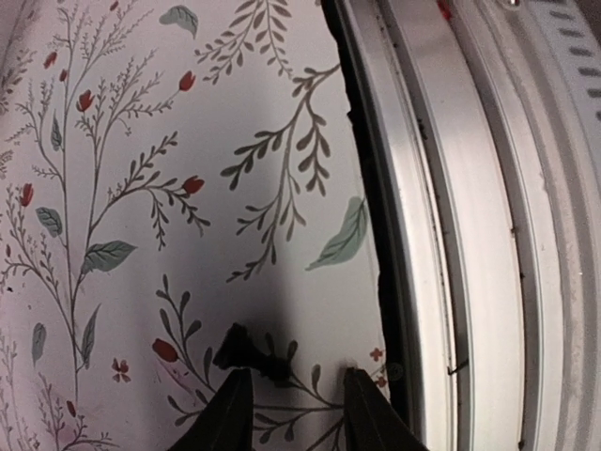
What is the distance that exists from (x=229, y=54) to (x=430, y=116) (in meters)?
0.080

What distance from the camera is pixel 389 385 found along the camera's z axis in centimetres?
9.4

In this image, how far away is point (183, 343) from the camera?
10.3 centimetres

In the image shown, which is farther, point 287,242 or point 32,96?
point 32,96

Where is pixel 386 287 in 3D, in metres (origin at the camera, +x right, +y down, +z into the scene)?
(0.028, 0.021, 0.098)

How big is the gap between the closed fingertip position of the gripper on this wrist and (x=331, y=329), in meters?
0.021

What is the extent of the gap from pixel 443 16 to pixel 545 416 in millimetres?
165

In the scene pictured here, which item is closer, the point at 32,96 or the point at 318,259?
the point at 318,259

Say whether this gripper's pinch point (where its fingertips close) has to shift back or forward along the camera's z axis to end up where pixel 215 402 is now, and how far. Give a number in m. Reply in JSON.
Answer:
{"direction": "back", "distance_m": 0.023}

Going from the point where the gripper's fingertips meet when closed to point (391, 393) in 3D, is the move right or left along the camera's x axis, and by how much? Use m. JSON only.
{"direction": "right", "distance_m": 0.031}

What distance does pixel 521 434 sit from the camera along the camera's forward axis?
82mm

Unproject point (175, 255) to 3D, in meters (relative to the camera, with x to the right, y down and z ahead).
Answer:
(-0.043, 0.012, 0.107)

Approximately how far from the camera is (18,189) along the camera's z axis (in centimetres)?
12.3

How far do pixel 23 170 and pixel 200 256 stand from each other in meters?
0.119

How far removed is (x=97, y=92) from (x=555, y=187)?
19.6 cm

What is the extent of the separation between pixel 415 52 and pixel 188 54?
9.1cm

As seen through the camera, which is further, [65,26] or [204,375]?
[65,26]

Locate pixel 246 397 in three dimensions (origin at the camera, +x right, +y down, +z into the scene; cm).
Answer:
(-1.6, 5.4, 8.7)

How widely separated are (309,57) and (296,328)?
0.315 feet

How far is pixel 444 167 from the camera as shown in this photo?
0.098 metres

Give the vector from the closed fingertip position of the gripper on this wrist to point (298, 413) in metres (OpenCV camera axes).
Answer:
(0.000, 0.014, 0.002)

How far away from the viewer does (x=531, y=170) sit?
93 mm

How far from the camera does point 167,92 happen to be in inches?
4.54

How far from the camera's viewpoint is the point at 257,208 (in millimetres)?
105

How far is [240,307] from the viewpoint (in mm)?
102
